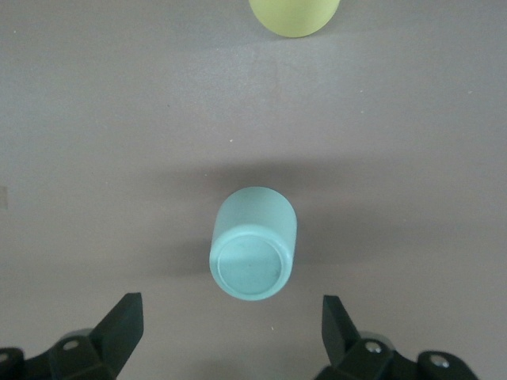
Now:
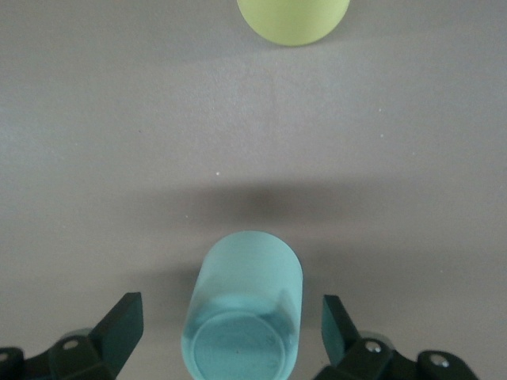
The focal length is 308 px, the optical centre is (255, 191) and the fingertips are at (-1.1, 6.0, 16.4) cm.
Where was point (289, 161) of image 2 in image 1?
[288, 132]
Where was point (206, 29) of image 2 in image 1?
[223, 22]
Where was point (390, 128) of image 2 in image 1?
[369, 106]
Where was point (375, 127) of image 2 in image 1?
[356, 105]
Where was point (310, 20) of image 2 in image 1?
[308, 15]
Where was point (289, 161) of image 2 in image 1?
[288, 131]
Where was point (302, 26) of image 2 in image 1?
[300, 20]
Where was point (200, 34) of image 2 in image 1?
[217, 25]
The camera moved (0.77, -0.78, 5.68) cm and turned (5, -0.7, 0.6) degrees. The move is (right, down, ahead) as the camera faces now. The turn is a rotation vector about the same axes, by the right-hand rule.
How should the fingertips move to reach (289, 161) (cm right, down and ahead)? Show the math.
Match in image 1: (288, 132)
Lens distortion: small
With the camera's turn undone = (288, 132) rotated by (-5, 0.7, -0.6) degrees = (291, 159)
Disparity in x = 291 - 289 = 2 px, too small to triangulate
Estimated depth: about 21.0 cm
Right of the camera = (x - centre x) * depth / focal length = (289 - 255) * 21.0 / 308 = 2.3 cm
Down from the camera = (y - centre y) * depth / focal length = (161 - 191) * 21.0 / 308 = -2.0 cm
From the fingertips = (right, down, depth) - fingertips = (2.3, -2.0, 21.0) - (-1.1, 6.0, 16.4) = (3.4, -8.0, 4.6) cm
Between the fingers? no
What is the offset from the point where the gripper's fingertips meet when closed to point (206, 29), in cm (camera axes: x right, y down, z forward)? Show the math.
Match in image 1: (223, 22)
Lens distortion: small
With the camera's turn undone = (223, 22) rotated by (-5, 0.7, -0.6) degrees = (227, 56)
Disparity in y = 56 - 29 = 27 px
Pixels from centre = 56 - 191 = -135 px
Depth = (focal length * move down - pixels from centre * move ahead) / disparity = (308 * (-0.78) - (-135) * 5.68) / 27 = (-240.24 - (-766.8)) / 27 = 526.56 / 27 = 19.5 cm
Right of the camera = (x - centre x) * depth / focal length = (206 - 255) * 19.5 / 308 = -3.1 cm
Down from the camera = (y - centre y) * depth / focal length = (29 - 191) * 19.5 / 308 = -10.3 cm
From the fingertips = (right, down, depth) - fingertips = (-3.1, -10.3, 19.5) - (-1.1, 6.0, 16.4) = (-2.0, -16.3, 3.1) cm
Between the fingers? no
